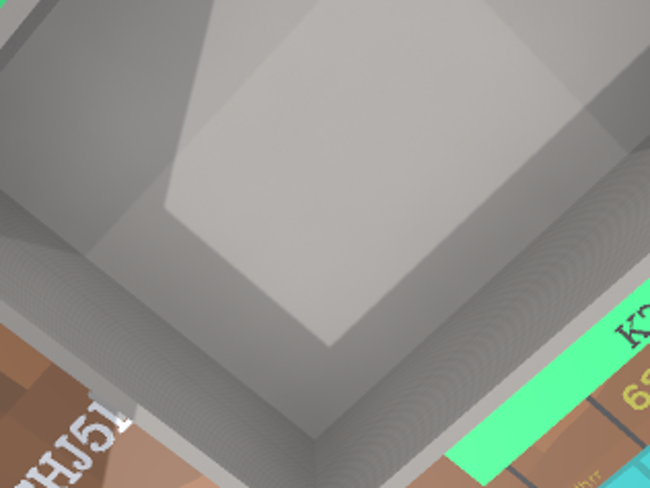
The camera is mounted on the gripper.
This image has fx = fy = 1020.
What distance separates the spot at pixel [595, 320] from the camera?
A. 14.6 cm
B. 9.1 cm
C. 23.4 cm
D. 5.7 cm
C
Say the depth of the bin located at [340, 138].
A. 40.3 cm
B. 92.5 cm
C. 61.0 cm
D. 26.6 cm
D
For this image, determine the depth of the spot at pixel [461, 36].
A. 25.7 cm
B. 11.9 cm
A
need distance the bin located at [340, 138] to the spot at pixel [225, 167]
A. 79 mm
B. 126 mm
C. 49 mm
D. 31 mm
D
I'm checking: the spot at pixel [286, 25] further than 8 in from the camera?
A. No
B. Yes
B
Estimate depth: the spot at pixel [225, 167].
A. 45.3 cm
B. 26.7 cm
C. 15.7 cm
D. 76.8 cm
B
